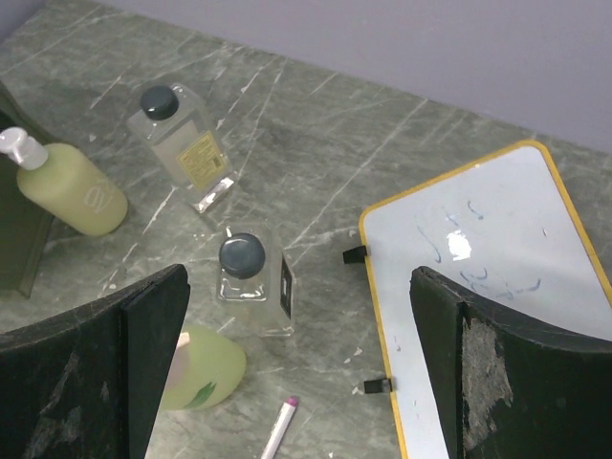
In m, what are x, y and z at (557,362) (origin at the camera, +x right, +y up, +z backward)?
(0.042, -0.023, -0.063)

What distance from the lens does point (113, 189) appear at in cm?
49.3

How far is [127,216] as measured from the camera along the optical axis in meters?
0.525

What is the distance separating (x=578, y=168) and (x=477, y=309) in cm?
52.5

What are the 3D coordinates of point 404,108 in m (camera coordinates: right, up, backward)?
(0.137, 0.179, -0.568)

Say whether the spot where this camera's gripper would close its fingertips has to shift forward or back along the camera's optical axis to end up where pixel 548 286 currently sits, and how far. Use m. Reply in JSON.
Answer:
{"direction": "forward", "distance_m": 0.174}

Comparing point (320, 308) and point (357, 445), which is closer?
point (357, 445)

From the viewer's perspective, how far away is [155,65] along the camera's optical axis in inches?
25.57

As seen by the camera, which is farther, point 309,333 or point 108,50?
point 108,50

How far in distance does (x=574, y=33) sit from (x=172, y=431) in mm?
618

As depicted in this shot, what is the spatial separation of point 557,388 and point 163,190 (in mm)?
545

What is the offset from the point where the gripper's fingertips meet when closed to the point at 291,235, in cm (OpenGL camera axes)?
(-2.6, 0.5, -34.4)

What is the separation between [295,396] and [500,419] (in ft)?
1.194

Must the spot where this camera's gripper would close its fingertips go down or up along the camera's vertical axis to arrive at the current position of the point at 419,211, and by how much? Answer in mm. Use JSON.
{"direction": "up", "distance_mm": 34}

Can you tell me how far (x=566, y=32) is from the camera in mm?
411

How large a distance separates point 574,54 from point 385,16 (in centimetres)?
22.9

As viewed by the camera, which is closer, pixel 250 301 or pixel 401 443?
pixel 250 301

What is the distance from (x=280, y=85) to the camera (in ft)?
1.991

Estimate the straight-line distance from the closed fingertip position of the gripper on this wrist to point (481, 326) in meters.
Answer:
0.074

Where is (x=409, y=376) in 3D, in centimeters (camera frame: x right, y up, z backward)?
(9.7, -15.0, -37.7)

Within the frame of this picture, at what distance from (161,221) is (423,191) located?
34.8cm

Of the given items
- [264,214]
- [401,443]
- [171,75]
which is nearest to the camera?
[401,443]

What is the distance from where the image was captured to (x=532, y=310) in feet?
1.072

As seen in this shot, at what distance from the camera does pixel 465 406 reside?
0.100 m

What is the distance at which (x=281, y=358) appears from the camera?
1.408 feet

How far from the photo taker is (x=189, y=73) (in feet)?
2.083

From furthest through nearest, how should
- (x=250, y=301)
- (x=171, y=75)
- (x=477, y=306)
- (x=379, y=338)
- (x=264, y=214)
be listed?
(x=171, y=75), (x=264, y=214), (x=379, y=338), (x=250, y=301), (x=477, y=306)
